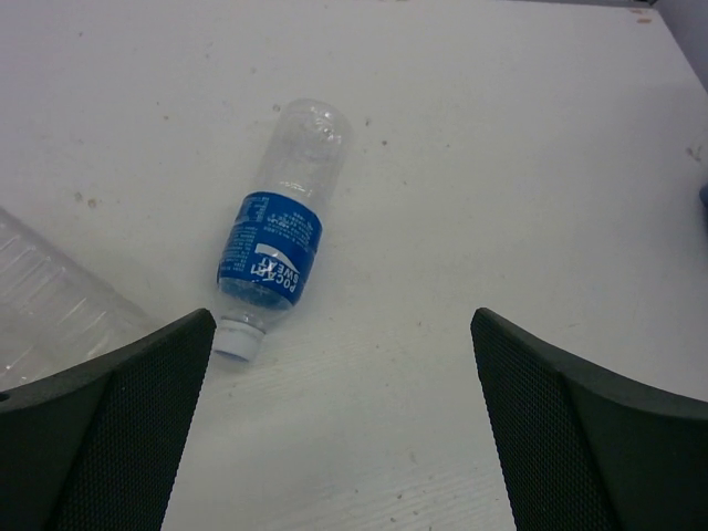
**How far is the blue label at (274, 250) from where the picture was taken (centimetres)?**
Depth: 29.0 cm.

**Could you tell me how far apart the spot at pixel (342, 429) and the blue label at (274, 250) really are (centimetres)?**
Estimated: 14.3 cm.

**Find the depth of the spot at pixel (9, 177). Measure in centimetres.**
31.8 cm, roughly.

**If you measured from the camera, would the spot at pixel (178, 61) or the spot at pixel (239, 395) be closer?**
Closer: the spot at pixel (239, 395)

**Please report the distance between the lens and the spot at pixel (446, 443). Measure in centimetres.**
Approximately 33.9 cm.

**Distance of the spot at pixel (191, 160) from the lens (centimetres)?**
That's 36.3 cm.

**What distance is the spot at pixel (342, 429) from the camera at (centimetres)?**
It's 32.1 cm away.

